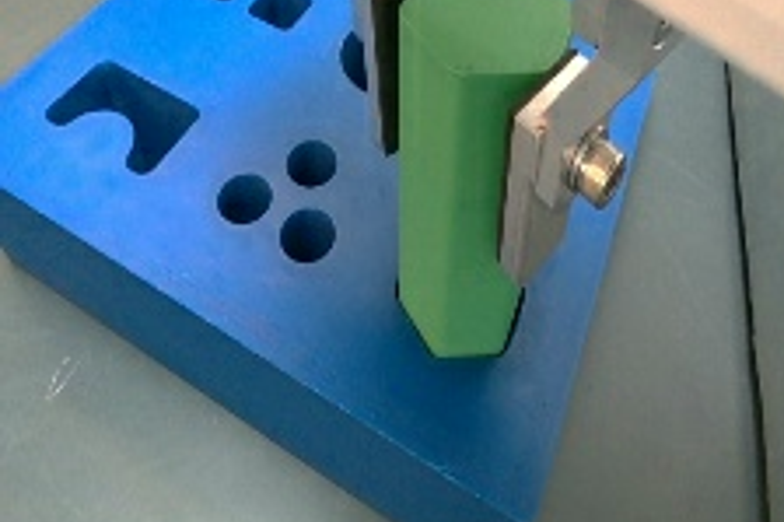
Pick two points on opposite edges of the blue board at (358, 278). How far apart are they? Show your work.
Real size ~ 23.1 cm
Edges: (108, 0), (543, 484)
Size in pixels = sqrt((543 - 108)**2 + (484 - 0)**2) = 651 px
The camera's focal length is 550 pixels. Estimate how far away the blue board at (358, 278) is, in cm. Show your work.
Depth = focal length * real size / size in pixels = 550 * 23.1 / 651 = 19.5 cm
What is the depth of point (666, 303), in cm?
25.1
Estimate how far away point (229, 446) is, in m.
0.202
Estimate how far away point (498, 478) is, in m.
0.153
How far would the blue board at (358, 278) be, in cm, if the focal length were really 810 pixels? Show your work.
Depth = focal length * real size / size in pixels = 810 * 23.1 / 651 = 28.7 cm
